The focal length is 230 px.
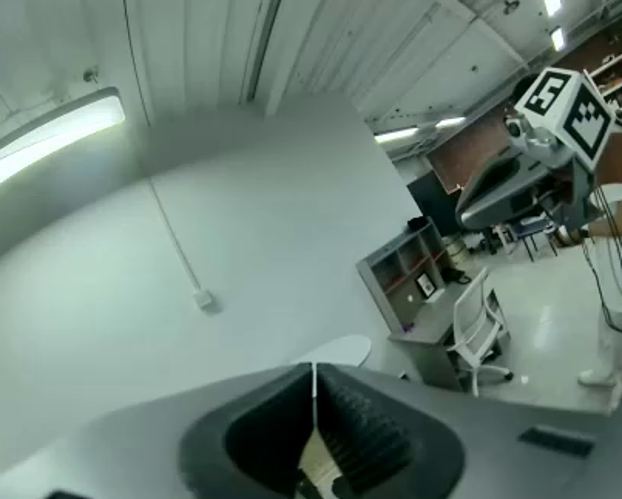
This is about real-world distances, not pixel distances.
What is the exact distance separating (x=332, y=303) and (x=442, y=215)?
5.093 ft

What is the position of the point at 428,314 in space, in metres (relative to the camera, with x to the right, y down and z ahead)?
(0.862, 0.480, 1.570)

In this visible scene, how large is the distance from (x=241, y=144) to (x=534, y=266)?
3.573 meters

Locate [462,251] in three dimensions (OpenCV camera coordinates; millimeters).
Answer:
(2736, 27, 3766)

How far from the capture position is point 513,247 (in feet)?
10.255

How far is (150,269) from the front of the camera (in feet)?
3.758

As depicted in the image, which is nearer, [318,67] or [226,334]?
[226,334]

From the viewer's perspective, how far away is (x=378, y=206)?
6.160 ft

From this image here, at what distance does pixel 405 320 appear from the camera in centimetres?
165.5

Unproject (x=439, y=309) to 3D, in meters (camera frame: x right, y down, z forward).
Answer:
(0.936, 0.443, 1.544)

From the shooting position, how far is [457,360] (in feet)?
4.214

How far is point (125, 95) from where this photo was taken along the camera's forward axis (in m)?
0.993

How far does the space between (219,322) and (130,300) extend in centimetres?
50.6

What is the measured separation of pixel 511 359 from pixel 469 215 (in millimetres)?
2074

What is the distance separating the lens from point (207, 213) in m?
1.345

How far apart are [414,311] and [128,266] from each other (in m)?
1.973

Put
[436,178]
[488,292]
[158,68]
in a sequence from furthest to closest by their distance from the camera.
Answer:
1. [436,178]
2. [488,292]
3. [158,68]

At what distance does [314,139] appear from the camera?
180.4cm

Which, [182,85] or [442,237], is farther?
[442,237]

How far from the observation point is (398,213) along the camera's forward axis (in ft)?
6.390

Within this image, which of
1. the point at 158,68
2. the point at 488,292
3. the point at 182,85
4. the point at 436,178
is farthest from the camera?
the point at 436,178

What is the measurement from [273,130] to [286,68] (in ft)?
1.565

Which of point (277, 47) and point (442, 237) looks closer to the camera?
point (277, 47)
